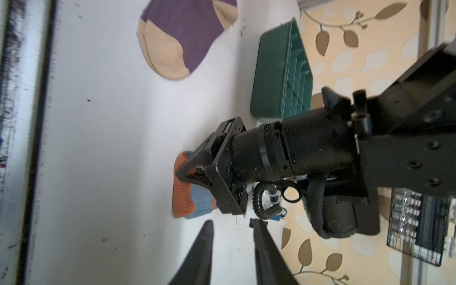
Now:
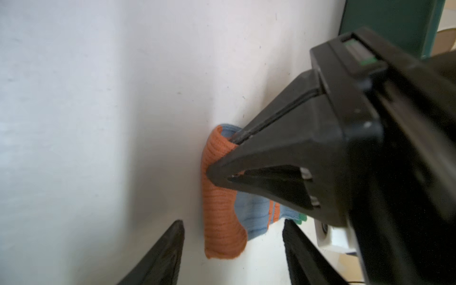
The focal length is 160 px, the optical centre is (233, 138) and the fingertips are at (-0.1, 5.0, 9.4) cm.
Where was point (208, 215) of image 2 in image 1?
[176, 194]
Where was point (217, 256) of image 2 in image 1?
[178, 213]
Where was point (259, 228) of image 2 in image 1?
[207, 207]
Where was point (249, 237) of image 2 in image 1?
[200, 210]
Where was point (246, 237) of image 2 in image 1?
[194, 207]
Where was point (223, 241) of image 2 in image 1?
[181, 206]
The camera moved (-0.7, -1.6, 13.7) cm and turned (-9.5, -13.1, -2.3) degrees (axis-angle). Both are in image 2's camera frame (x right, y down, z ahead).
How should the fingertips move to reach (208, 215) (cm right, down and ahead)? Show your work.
Same point in image 1: (176, 194)
Lens distortion: small
Without the rotation = (176, 194) rotated by (9.5, 13.1, 2.3) degrees = (215, 162)
Shift in y = 162 - 215 = -53 px
Pixels from centre = 162 - 138 = 24 px
Depth = (focal length · move down - pixels from centre · move ahead) / shift = (160 · (-1.6) - 24 · 13.7) / (-53) = (-256 - 328.8) / (-53) = -584.8 / (-53) = 11.0 cm
Right of the camera ≈ -1.7 cm
Down from the camera ≈ 5.0 cm
From the fingertips = (right, down, depth) - fingertips = (-1.7, 5.0, 11.0) - (-0.1, 5.0, 9.4) = (-1.6, 0.0, 1.6) cm
Between the fingers? maybe
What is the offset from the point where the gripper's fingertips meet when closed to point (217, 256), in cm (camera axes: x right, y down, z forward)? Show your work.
Same point in image 1: (178, 213)
Lens distortion: small
Without the rotation = (178, 213) rotated by (9.5, 13.1, 2.3) degrees = (216, 179)
Shift in y = 179 - 256 = -77 px
Pixels from centre = 179 - 138 = 41 px
Depth = (focal length · move down - pixels from centre · move ahead) / shift = (160 · (-1.6) - 41 · 13.7) / (-77) = (-256 - 561.7) / (-77) = -817.7 / (-77) = 10.6 cm
Right of the camera ≈ -1.0 cm
Down from the camera ≈ 7.3 cm
From the fingertips = (right, down, depth) - fingertips = (-1.0, 7.3, 10.6) - (-0.1, 5.0, 9.4) = (-0.9, 2.3, 1.2) cm
Between the fingers? no
